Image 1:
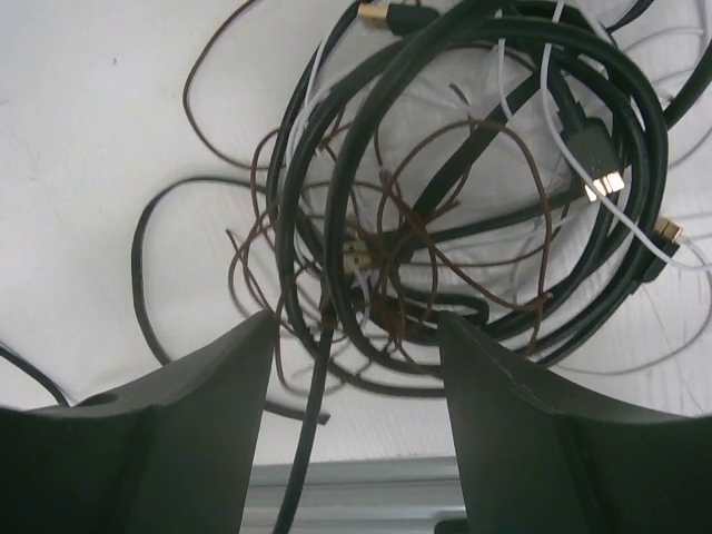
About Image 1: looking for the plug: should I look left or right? right
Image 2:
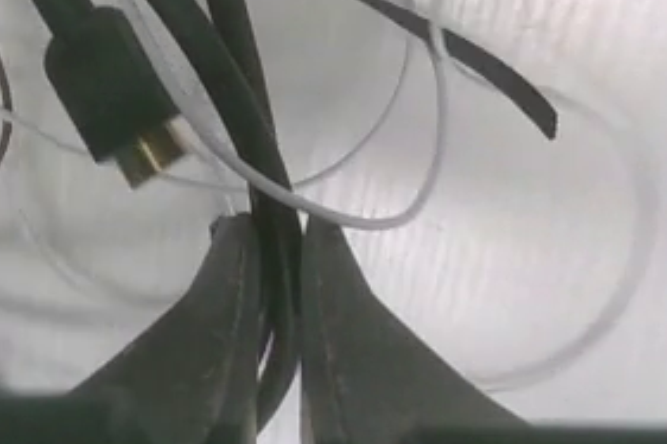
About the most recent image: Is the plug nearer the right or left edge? left
